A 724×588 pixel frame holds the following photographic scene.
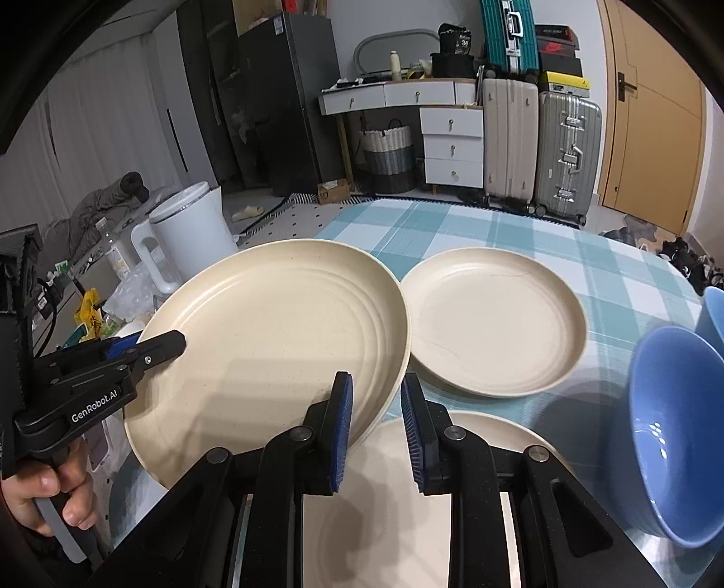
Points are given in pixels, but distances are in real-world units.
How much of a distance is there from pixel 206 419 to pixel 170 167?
3734 millimetres

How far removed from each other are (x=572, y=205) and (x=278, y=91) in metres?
2.20

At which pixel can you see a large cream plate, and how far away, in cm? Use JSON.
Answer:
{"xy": [280, 334], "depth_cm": 17.6}

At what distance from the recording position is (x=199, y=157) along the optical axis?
7.556 feet

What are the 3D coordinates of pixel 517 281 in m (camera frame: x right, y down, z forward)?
(0.185, -0.041, 0.326)

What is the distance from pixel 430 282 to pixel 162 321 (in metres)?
0.28

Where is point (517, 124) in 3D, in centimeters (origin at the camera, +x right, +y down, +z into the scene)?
(81.4, -108.2, 115.8)

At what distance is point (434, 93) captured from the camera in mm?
1244

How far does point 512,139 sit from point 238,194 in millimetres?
2578

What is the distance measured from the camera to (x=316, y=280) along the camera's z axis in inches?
8.13

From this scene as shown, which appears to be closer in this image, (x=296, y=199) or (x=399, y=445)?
(x=399, y=445)

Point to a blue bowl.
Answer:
(678, 429)

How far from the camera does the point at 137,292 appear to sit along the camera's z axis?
1.723ft

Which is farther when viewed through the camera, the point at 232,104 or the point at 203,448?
the point at 232,104

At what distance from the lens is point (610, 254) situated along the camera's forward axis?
351 mm

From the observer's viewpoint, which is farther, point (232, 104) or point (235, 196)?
point (235, 196)

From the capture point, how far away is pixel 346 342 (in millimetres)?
170

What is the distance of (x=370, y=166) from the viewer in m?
1.81

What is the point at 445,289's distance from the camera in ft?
1.07
